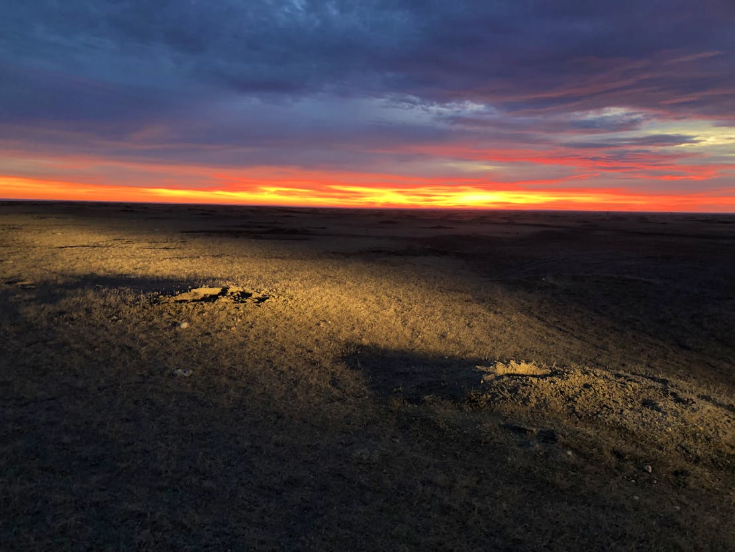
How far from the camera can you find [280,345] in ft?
33.1

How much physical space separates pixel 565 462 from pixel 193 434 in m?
5.13

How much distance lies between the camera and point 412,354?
10.2m

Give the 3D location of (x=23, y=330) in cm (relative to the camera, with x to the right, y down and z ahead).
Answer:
(-801, 126, 1002)

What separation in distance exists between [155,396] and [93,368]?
195 cm

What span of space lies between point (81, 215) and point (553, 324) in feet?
228

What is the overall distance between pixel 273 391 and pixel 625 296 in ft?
51.6

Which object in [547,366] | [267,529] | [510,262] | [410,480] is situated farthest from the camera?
[510,262]

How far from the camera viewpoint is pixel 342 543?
416cm

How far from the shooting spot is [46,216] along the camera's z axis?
56188 millimetres

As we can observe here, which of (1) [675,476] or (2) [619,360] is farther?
(2) [619,360]

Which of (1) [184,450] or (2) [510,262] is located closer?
(1) [184,450]

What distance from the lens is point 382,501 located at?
4812mm

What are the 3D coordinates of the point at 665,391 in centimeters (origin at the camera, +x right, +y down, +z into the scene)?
(553, 215, 798)

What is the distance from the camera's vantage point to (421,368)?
9.23 meters

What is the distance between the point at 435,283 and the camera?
19109 millimetres

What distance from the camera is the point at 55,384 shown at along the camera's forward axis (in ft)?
24.6

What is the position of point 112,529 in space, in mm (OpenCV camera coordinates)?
(-2486, 2463, 4191)

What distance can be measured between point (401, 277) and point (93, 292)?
12.2m

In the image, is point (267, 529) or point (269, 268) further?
point (269, 268)

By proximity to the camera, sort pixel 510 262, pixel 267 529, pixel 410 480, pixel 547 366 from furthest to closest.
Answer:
1. pixel 510 262
2. pixel 547 366
3. pixel 410 480
4. pixel 267 529

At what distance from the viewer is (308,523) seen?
4414mm

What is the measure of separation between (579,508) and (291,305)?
9614 millimetres
